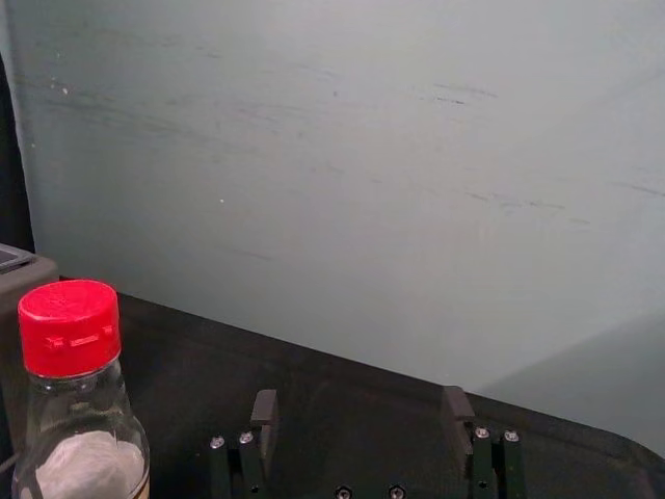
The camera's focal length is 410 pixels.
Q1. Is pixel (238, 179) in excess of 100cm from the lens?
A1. nope

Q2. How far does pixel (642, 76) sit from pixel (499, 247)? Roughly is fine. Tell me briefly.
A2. Pixel (642, 76) lies at a distance from pixel (499, 247) of about 29cm.

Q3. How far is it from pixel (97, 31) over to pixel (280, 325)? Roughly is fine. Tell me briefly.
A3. Pixel (97, 31) and pixel (280, 325) sit about 61cm from each other.

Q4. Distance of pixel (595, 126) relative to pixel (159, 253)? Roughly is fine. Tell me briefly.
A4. The estimated distance from pixel (595, 126) to pixel (159, 253) is 77cm.

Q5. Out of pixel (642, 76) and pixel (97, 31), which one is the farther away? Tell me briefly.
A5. For pixel (642, 76) versus pixel (97, 31), the deeper object is pixel (97, 31).

